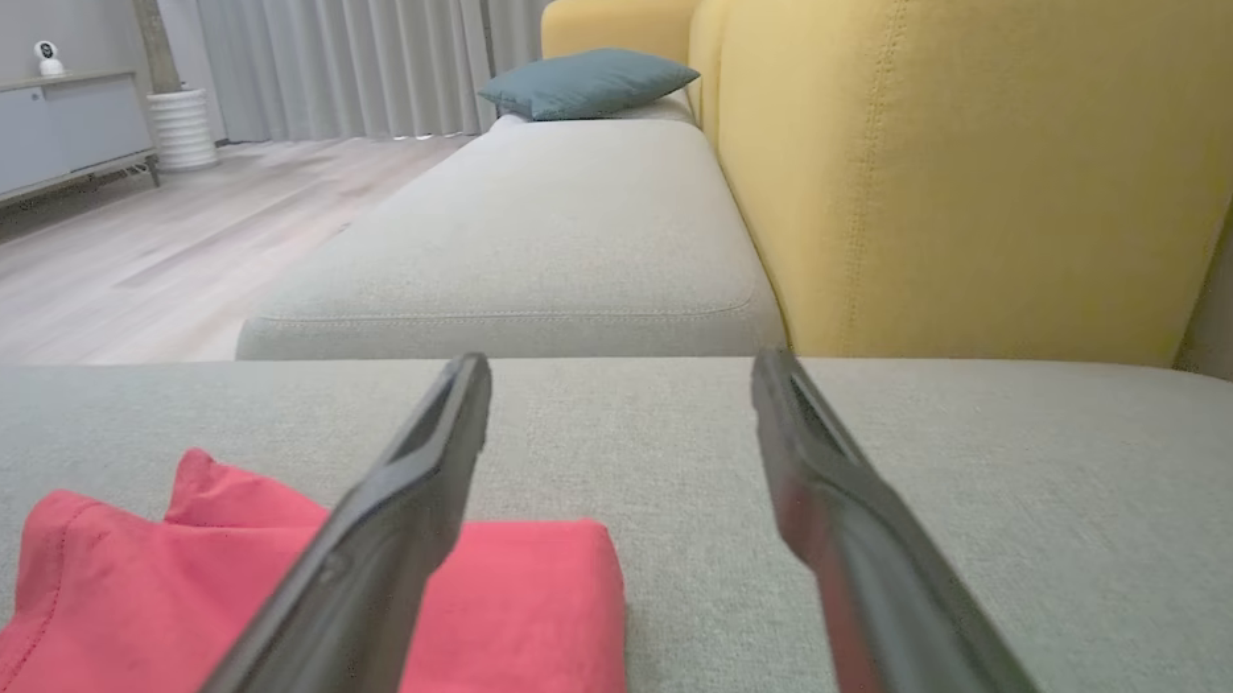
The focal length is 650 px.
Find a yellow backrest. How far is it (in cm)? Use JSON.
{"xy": [989, 93], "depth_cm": 45.0}
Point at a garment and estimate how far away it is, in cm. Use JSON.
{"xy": [144, 592], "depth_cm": 20.0}
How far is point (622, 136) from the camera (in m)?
1.31
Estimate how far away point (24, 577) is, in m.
0.21
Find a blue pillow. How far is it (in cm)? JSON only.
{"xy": [596, 83], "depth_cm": 165.7}
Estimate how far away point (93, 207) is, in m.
2.52
